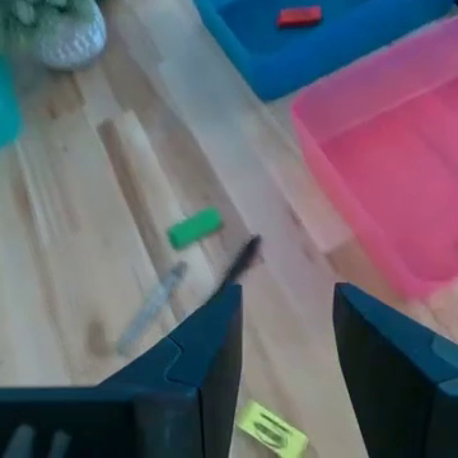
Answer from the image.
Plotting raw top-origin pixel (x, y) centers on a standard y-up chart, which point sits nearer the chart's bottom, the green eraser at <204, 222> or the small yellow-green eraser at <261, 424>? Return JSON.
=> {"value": "the green eraser"}
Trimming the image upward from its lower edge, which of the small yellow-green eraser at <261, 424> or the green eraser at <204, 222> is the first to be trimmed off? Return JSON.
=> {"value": "the small yellow-green eraser"}
